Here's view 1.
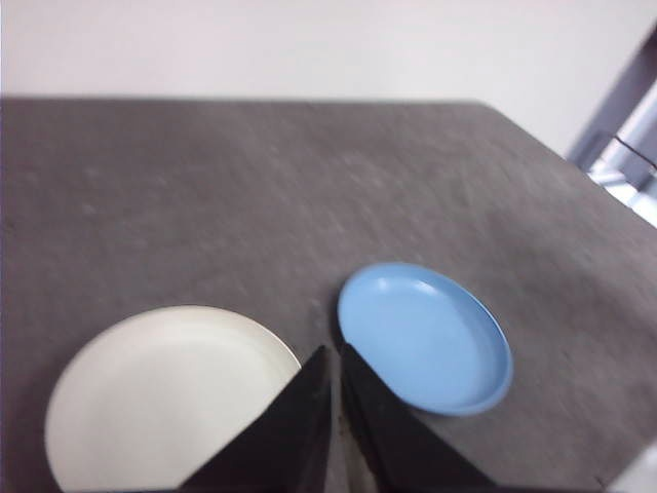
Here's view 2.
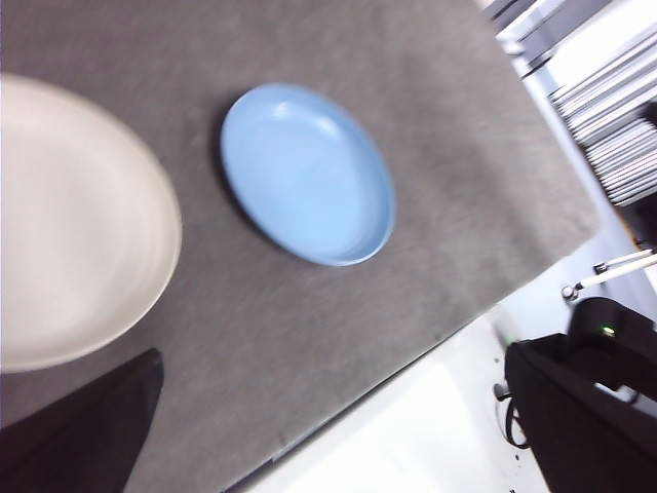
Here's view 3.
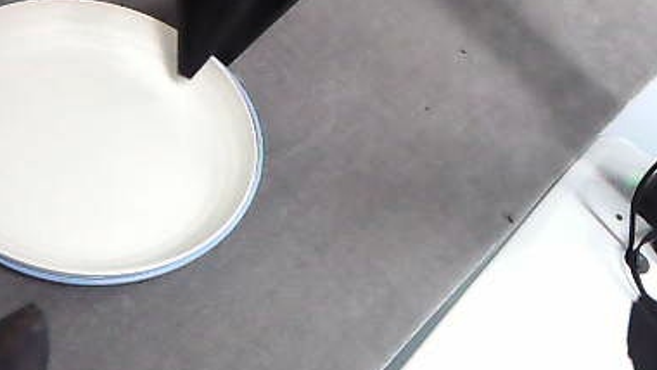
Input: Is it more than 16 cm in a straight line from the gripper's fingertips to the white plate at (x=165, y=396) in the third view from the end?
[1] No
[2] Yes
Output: 2
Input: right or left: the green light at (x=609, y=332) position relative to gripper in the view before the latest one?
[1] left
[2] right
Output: 2
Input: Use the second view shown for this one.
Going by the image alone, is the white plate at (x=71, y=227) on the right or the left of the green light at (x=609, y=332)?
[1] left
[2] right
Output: 1
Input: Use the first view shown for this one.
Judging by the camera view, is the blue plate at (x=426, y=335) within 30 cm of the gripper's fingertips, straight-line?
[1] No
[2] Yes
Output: 1
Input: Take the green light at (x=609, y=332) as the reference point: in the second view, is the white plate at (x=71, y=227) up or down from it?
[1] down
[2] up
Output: 2
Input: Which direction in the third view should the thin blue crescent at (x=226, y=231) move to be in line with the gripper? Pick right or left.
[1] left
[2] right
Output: 2
